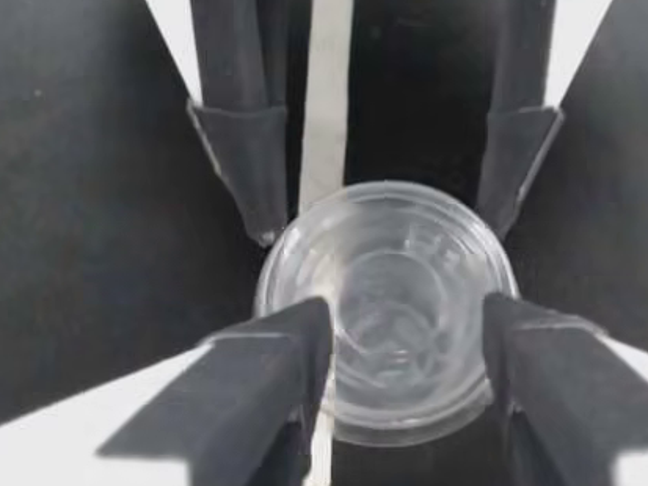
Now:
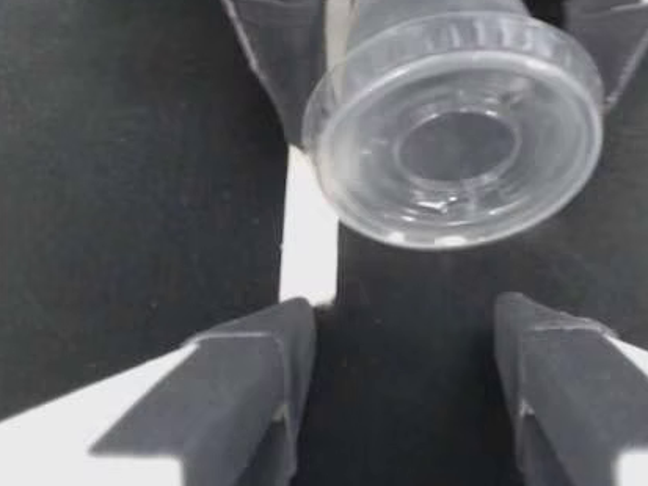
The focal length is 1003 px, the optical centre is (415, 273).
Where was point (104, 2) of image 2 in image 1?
[126, 228]
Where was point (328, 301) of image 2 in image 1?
out of view
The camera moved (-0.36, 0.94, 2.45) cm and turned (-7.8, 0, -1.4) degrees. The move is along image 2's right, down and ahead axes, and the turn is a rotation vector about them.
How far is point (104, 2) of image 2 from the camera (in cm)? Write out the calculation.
Match in image 1: (126, 228)
Lens distortion: small
With the camera's turn undone = (126, 228) rotated by (7.8, 0, 1.4) degrees = (124, 82)
Parallax in y = 82 - 2 = 80 px
Pixels from centre = 82 - 273 = -191 px
Depth = (focal length * move down - pixels from centre * move ahead) / parallax = (1003 * 0.94 - (-191) * 2.45) / 80 = (942.82 - (-467.95)) / 80 = 1410.77 / 80 = 17.6 cm
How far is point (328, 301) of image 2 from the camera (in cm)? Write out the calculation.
Match in image 1: out of view, so can't triangulate
Estimated depth ≈ 16.3 cm
